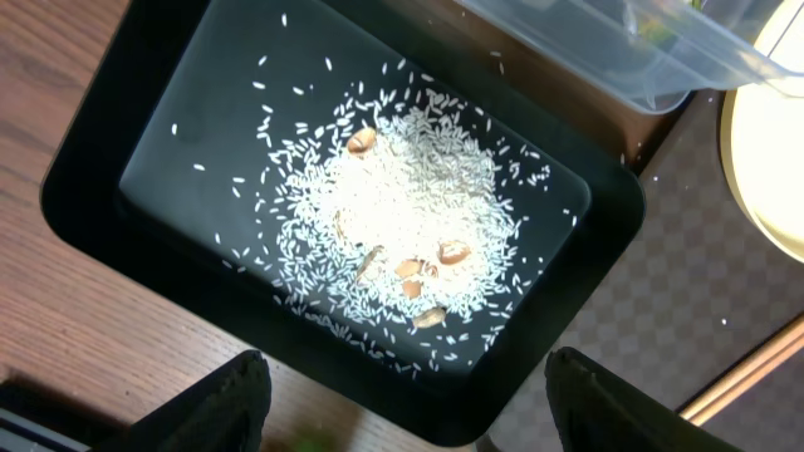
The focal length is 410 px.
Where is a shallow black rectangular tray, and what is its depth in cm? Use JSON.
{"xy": [123, 226], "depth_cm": 24.1}
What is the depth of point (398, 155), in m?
0.24
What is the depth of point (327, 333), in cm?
26.0
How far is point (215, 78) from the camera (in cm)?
22.9
